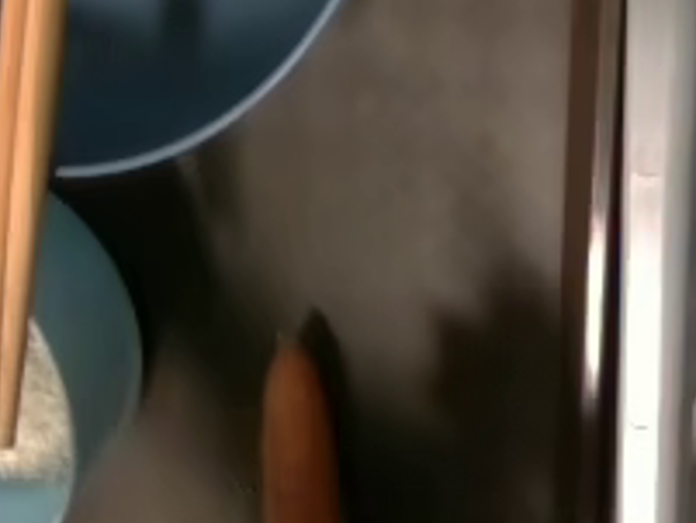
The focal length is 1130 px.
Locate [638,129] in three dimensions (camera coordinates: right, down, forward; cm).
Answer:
(3.8, -1.7, 14.4)

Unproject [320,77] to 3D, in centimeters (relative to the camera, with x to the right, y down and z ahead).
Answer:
(-0.6, -4.5, 27.9)

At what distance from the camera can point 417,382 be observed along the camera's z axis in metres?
0.300

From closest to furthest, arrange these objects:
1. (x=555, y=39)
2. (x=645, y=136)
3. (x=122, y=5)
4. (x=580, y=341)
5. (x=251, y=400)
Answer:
1. (x=645, y=136)
2. (x=555, y=39)
3. (x=580, y=341)
4. (x=122, y=5)
5. (x=251, y=400)

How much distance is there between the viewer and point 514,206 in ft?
0.876

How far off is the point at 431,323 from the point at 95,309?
0.093 m

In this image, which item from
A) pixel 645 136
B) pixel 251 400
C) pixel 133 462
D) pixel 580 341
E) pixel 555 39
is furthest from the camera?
pixel 133 462

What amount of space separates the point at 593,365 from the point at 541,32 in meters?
0.081

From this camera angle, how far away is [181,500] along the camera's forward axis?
0.359 m

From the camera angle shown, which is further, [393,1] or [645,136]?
[393,1]

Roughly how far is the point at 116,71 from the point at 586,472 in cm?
15.5

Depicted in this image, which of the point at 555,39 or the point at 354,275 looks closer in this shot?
the point at 555,39

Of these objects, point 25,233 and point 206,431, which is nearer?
point 25,233

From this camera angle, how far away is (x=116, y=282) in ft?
1.081

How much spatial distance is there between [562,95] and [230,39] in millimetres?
78

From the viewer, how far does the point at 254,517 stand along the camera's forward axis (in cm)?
34.7

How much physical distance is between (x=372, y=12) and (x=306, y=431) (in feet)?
0.381

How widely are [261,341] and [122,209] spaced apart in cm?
5.2

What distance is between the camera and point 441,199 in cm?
27.6

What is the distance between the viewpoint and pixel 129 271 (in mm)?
332

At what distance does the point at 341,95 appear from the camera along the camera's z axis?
27.8 cm

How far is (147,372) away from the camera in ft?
1.129

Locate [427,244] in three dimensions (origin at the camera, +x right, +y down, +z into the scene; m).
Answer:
(0.021, -0.004, 0.282)
